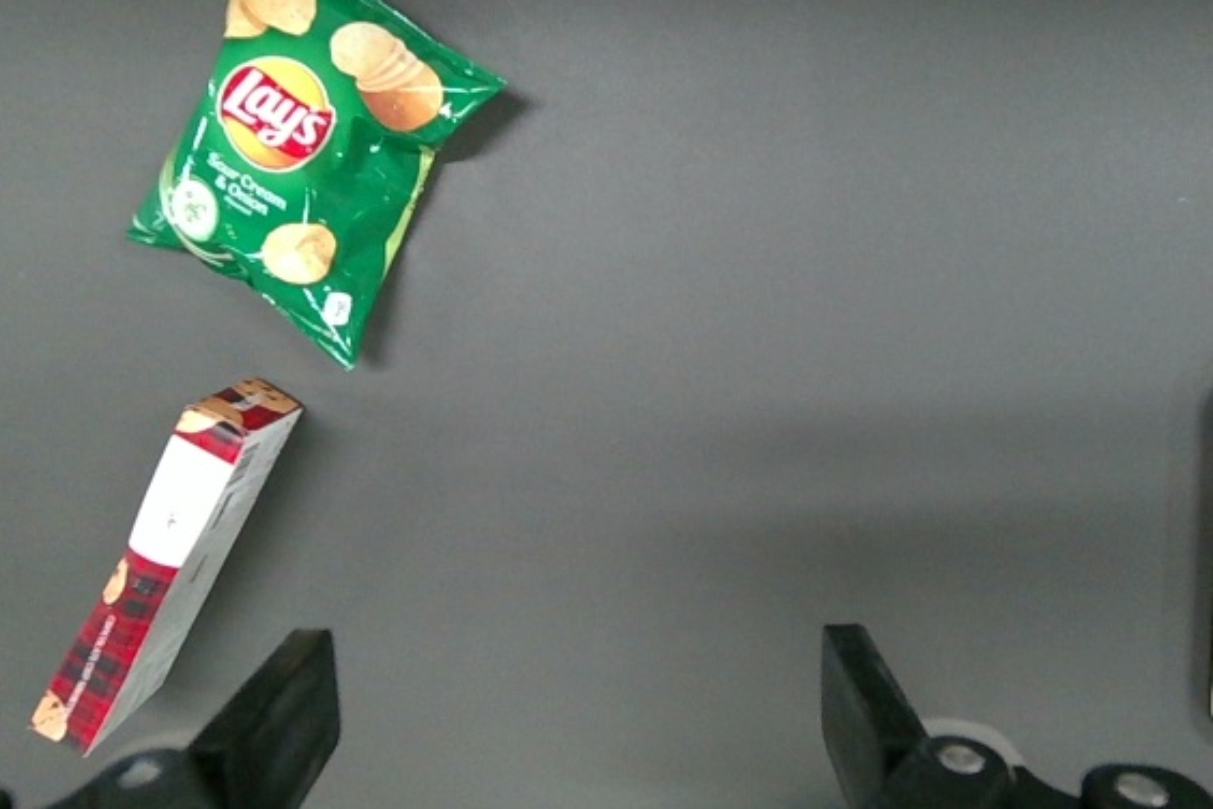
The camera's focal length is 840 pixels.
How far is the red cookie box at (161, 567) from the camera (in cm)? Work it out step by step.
Physical span ≈ 24.6 cm
Opposite edges: (70, 745), (258, 380)
Span in pixels = √((258 - 70)² + (745 - 380)²) = 411 px
Distance from the camera = focal length × physical span / span in pixels = 840 × 24.6 / 411 = 50.3 cm
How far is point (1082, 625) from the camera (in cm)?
55.3
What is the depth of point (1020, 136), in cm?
51.0
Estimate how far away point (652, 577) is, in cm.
56.5
